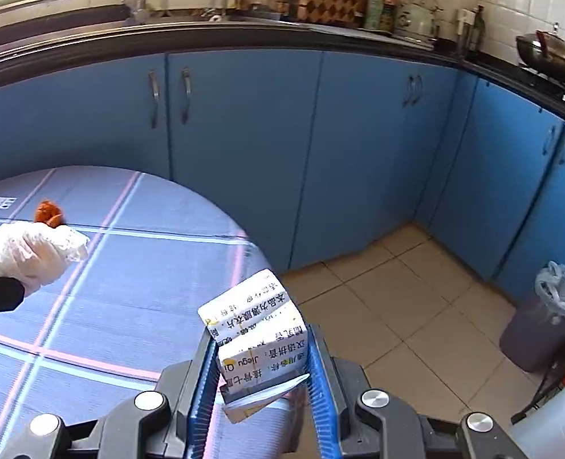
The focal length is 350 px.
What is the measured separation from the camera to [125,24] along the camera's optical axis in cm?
85.1

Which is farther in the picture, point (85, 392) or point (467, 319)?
point (467, 319)

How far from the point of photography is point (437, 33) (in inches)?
50.94

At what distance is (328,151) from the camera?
3.087 feet

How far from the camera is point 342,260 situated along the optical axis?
1.289 m

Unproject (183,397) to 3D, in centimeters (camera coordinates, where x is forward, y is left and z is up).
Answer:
(7.8, 2.4, -4.2)

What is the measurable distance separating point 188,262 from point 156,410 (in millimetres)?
268

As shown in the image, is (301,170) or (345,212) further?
(345,212)

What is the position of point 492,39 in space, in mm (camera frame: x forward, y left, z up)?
(1328, -1056, 954)

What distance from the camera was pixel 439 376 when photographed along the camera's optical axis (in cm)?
91.8

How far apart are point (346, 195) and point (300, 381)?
40.22 inches

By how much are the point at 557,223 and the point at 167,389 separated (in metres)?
1.311

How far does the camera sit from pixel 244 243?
1.190 ft

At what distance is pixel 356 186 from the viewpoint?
1.097 meters

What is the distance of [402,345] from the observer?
1.006 m

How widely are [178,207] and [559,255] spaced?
4.080 ft

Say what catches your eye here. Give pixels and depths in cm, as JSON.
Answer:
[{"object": "small white printed carton", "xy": [256, 332], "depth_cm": 10.8}]

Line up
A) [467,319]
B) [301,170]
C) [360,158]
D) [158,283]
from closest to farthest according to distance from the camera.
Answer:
[158,283] → [301,170] → [360,158] → [467,319]
